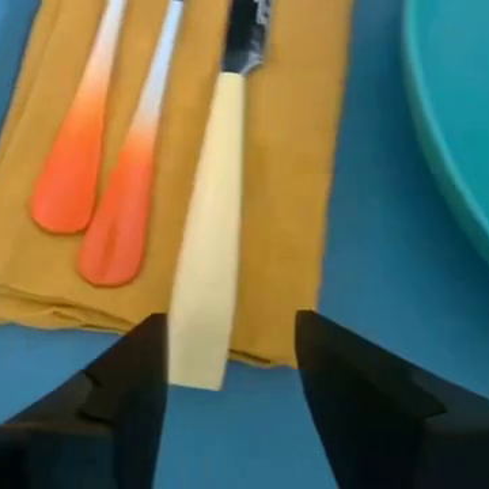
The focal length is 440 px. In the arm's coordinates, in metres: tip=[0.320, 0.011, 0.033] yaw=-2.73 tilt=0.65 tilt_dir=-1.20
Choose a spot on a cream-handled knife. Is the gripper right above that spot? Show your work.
Cream-handled knife: pixel (208, 258)
Going straight down, the gripper lands at: (218, 335)
Error right in the picture ~ -0.003 m
Error up in the picture ~ 0.024 m
Picture right, in the arm's axes = (cos(yaw), sin(yaw)) = (cos(-2.73), sin(-2.73)) = (-0.916, -0.400)
Picture up, in the arm's axes = (-sin(yaw), cos(yaw)) = (0.400, -0.916)
Move = error right * picture right + error up * picture up = -0.003 * (-0.916, -0.400) + 0.024 * (0.400, -0.916) = (0.012, -0.021) m
Goal = tip + move = (0.320, 0.011) + (0.012, -0.021) = (0.332, -0.010) m
Distance to move = sqrt(0.012**2 + (-0.021)**2) = 0.024 m
Lined up (within 0.02 m)? 0.024 >= 0.02, so no
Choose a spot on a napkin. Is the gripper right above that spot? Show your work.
Napkin: pixel (306, 204)
Going straight down, the gripper lands at: (218, 335)
Error right in the picture ~ 0.030 m
Error up in the picture ~ 0.045 m
Picture right, in the arm's axes = (cos(yaw), sin(yaw)) = (cos(-2.73), sin(-2.73)) = (-0.916, -0.400)
Picture up, in the arm's axes = (-sin(yaw), cos(yaw)) = (0.400, -0.916)
Move = error right * picture right + error up * picture up = 0.030 * (-0.916, -0.400) + 0.045 * (0.400, -0.916) = (-0.009, -0.053) m
Goal = tip + move = (0.320, 0.011) + (-0.009, -0.053) = (0.311, -0.042) m
Distance to move = sqrt((-0.009)**2 + (-0.053)**2) = 0.054 m
Lined up (within 0.02 m)? 0.054 >= 0.02, so no
